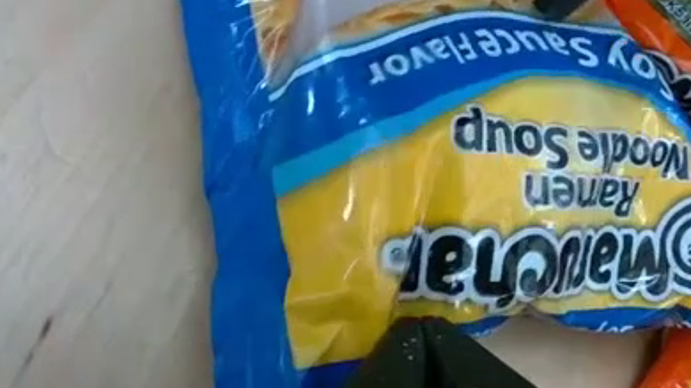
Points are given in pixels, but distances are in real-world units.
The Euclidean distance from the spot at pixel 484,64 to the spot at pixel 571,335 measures 7 cm.
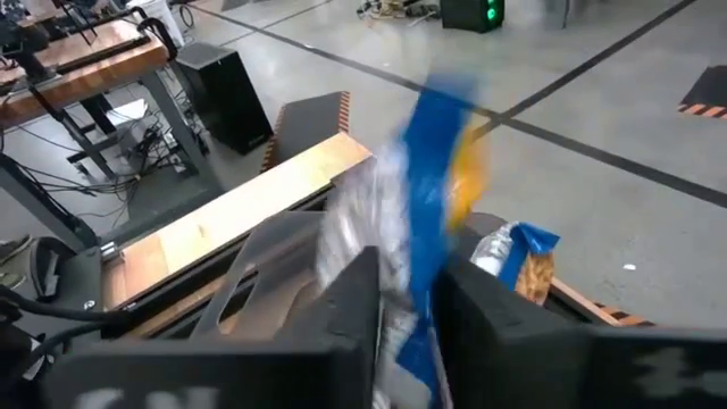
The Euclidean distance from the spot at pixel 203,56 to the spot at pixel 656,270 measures 229 cm.
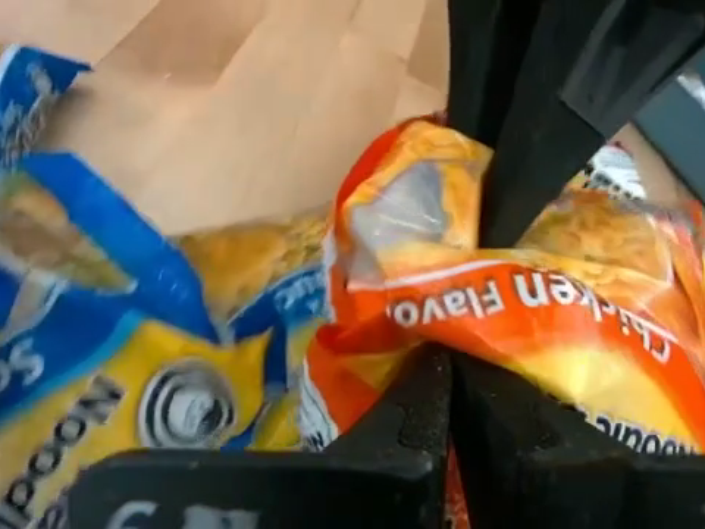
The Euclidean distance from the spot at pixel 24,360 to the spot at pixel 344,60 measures 25 cm.
